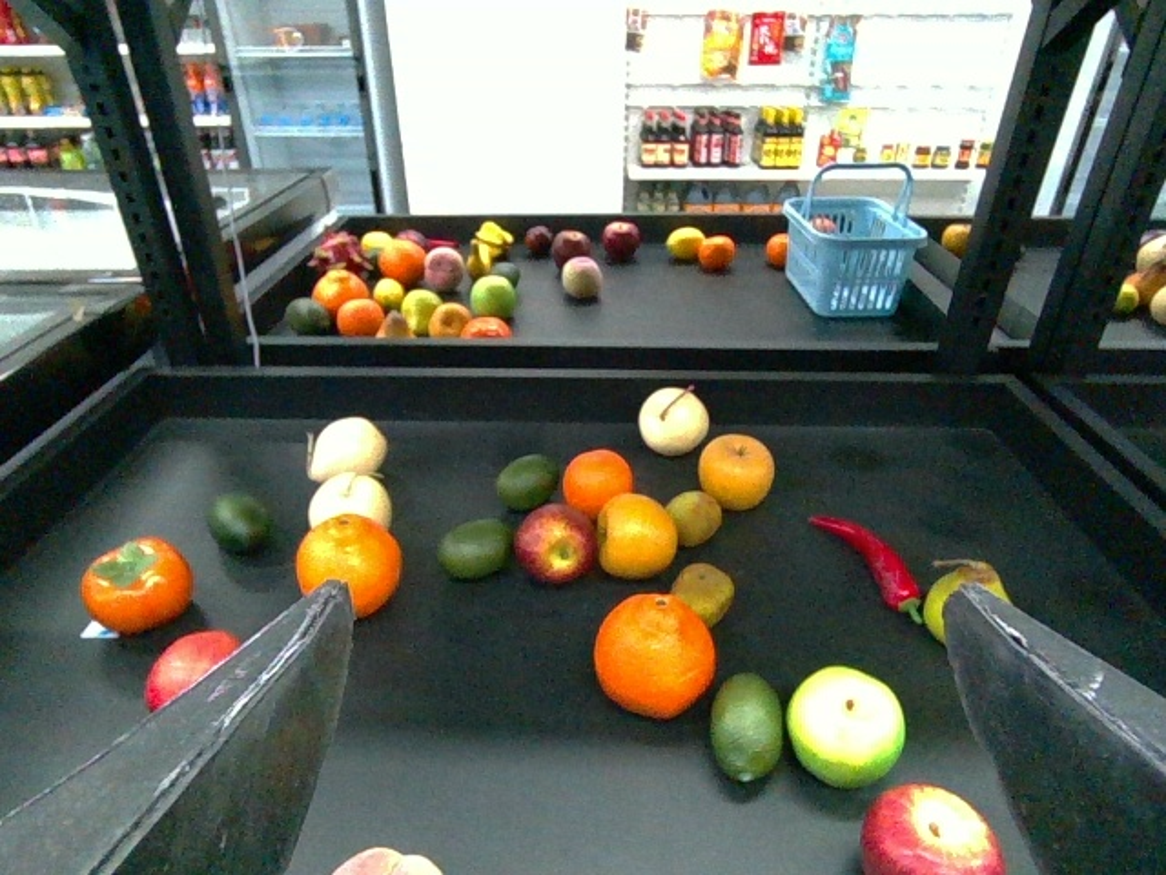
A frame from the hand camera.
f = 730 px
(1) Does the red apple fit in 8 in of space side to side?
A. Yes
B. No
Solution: A.
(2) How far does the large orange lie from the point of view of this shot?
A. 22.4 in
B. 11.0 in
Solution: A.
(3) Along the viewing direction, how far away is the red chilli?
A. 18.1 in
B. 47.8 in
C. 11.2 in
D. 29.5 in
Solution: D.
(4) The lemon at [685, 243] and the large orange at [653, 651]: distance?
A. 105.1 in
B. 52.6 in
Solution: B.
